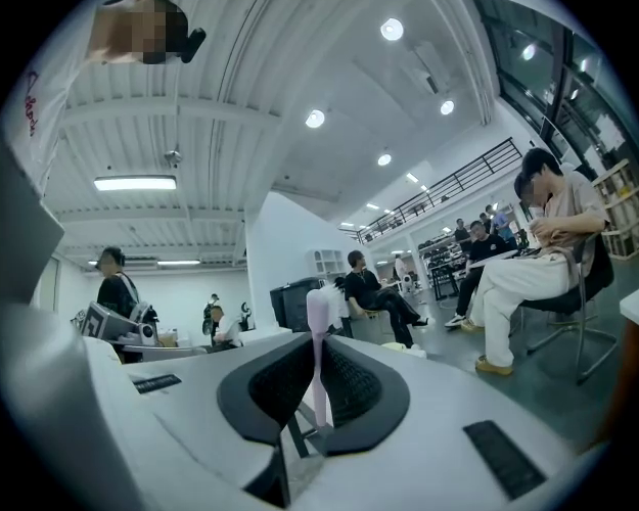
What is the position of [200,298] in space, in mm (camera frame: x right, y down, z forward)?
(-3427, 1265, 3760)

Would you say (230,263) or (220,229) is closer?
(220,229)

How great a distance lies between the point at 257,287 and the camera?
2064 millimetres

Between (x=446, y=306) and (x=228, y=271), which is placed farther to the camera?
(x=228, y=271)

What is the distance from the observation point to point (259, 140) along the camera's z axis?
1467 millimetres

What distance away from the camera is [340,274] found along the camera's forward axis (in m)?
3.748

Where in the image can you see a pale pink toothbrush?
(317, 313)

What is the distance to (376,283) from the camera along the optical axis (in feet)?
6.700

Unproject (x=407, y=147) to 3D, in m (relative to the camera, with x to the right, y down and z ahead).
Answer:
(3.535, -4.342, 4.950)

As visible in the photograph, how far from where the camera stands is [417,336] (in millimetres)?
1543

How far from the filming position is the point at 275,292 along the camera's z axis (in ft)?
7.678

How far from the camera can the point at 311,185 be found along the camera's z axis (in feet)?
21.488

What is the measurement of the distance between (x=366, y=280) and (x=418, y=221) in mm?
4547

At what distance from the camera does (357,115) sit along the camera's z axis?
12.258 feet

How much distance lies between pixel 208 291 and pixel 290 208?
3394 millimetres

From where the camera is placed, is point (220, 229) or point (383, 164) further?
point (383, 164)

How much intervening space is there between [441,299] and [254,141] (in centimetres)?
429.6

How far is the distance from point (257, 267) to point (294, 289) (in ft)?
2.161
